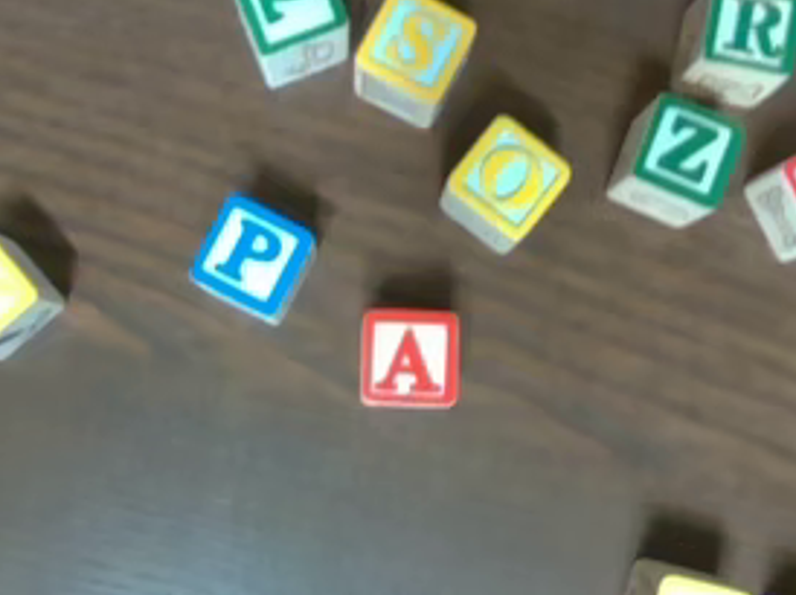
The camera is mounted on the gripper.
what move in the camera's directions, left/right, up/down and forward/back, gets the green-lettered cube at [678, 163] to where the yellow block at [509, 181] is? Give it in centimeters. Positive means right and down and forward. Answer: [-5.3, 0.6, -0.2]
Is the yellow block at [509, 181] too wide for the robot's fingers, which open to 7 cm? Return a boolean. Answer: false
